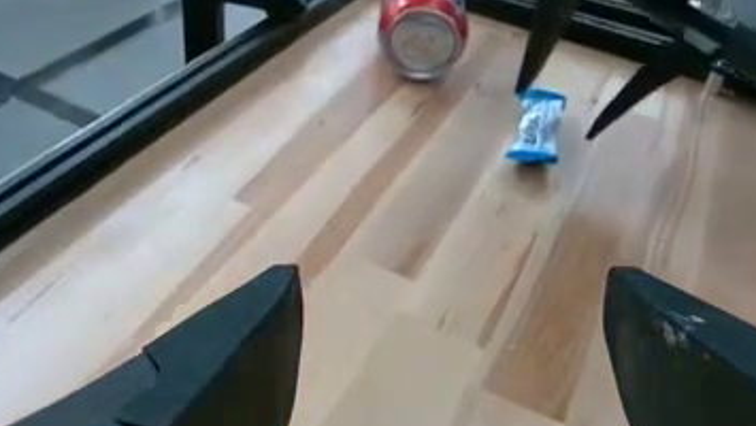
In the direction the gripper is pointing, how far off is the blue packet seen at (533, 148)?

321 mm

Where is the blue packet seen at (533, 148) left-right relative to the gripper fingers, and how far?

Right by 74 mm

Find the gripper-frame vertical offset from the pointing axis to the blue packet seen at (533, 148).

Down by 73 mm

